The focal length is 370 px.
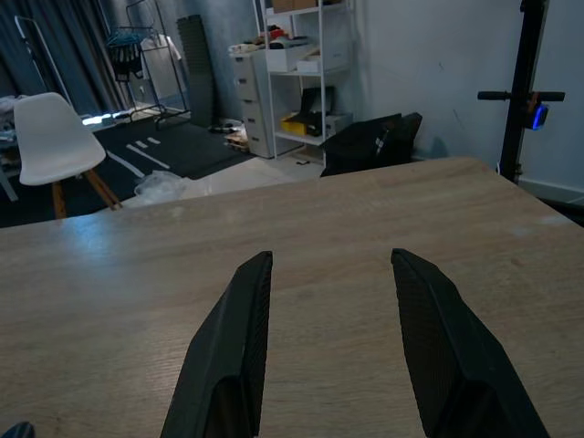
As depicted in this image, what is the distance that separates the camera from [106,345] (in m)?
0.305

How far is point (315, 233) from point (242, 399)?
0.356 m

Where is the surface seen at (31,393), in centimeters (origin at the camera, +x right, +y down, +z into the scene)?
(-18.6, 12.5, 27.1)

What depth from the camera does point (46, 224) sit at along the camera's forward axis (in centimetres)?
53.4

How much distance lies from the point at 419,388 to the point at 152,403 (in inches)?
8.74

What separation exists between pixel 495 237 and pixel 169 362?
0.319 metres

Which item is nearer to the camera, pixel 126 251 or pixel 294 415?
pixel 294 415

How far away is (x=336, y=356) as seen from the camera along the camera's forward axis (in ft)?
0.871

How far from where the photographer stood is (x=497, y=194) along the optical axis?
17.73 inches

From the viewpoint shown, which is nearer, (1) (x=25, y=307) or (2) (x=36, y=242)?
(1) (x=25, y=307)

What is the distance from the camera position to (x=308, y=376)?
25.3cm

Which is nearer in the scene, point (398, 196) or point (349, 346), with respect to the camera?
point (349, 346)

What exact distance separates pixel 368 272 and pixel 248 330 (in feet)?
0.941

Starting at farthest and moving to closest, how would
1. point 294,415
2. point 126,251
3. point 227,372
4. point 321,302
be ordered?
point 126,251 → point 321,302 → point 294,415 → point 227,372

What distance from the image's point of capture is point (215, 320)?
0.253 feet

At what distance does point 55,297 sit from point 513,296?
1.376ft

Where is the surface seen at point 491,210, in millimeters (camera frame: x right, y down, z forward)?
(222, -9, 420)

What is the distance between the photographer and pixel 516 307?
28.6 centimetres

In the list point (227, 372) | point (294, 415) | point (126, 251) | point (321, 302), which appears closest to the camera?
point (227, 372)

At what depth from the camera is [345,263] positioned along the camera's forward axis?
364 millimetres

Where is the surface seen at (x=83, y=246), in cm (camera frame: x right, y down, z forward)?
(-25.6, 3.5, 46.3)

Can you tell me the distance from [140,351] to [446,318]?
0.277 m

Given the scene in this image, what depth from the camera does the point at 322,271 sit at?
356 mm
